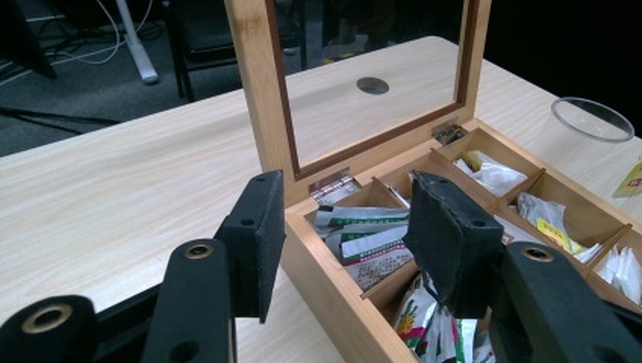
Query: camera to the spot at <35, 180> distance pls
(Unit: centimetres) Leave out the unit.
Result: 32.2
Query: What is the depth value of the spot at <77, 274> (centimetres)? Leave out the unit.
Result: 26.2
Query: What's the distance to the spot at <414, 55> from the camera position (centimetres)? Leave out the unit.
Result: 26.1
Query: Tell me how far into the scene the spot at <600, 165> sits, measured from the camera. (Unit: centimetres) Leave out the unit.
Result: 40.8
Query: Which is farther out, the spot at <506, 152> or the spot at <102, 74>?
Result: spot at <102, 74>
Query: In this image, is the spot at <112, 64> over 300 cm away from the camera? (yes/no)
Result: No
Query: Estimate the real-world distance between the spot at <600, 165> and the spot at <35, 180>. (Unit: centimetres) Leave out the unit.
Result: 63.8
